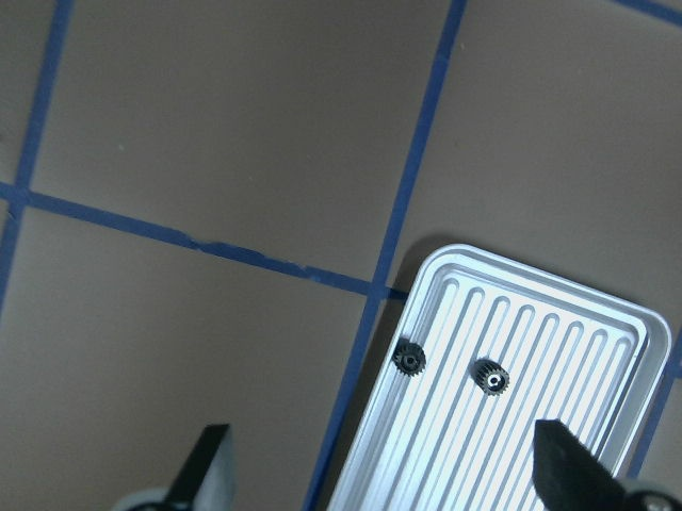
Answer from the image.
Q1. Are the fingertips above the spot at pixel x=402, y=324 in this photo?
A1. No.

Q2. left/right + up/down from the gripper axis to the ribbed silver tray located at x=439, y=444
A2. The alignment correction needed for the ribbed silver tray located at x=439, y=444 in the end effector's frame is 5.9 cm to the right and 10.5 cm down.

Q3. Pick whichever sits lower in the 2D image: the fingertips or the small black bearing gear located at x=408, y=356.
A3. The fingertips are lower in the 2D image.

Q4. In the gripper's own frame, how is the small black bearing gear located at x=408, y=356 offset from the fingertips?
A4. It's 3.3 cm to the right, 3.3 cm down and 18.3 cm forward.

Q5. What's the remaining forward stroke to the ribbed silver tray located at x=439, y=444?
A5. 19.7 cm more.

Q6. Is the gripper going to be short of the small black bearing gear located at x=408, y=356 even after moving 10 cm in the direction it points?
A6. Yes.

